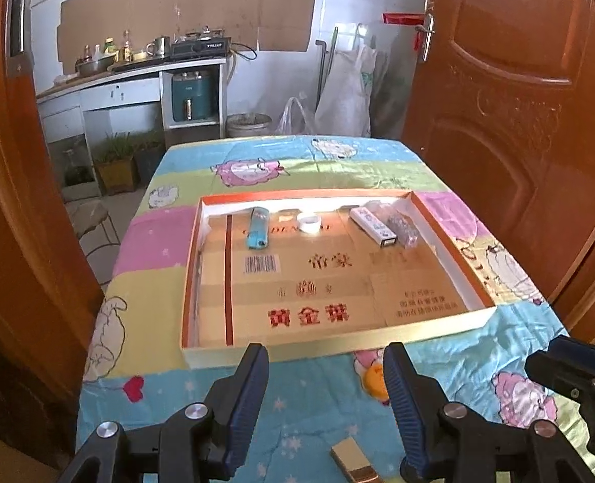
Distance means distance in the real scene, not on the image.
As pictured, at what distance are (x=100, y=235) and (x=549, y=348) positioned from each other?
68.41 inches

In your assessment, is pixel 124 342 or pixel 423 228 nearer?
pixel 124 342

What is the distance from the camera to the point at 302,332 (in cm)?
27.6

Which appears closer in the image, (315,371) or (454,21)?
(315,371)

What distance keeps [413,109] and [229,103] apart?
131.5cm

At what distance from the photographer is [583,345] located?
0.116m

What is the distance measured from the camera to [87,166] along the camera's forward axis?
5.287 ft

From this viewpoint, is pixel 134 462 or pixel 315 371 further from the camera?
pixel 315 371

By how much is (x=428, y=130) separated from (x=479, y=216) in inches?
14.61

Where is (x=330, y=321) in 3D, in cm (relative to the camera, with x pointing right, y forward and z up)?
(3.0, 28.7, -7.5)

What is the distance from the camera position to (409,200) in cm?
43.6

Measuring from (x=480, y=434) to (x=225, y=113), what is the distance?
184.6 cm

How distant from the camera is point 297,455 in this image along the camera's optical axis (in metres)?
0.190

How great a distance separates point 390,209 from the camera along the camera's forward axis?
418mm

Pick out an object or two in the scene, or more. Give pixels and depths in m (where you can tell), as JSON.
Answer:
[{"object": "gold bar", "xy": [362, 474], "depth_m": 0.165}, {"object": "white cap", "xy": [308, 222], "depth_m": 0.407}, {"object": "shallow orange-rimmed box lid", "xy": [453, 261], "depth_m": 0.339}, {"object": "clear case", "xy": [401, 229]}, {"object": "kitchen counter", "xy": [127, 83], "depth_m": 1.309}, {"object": "blue lighter", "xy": [258, 229], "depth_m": 0.366}]

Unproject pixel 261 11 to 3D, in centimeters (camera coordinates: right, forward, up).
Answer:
(-27.1, 161.1, 148.9)

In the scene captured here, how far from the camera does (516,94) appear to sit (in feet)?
1.818

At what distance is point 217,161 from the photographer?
0.561m
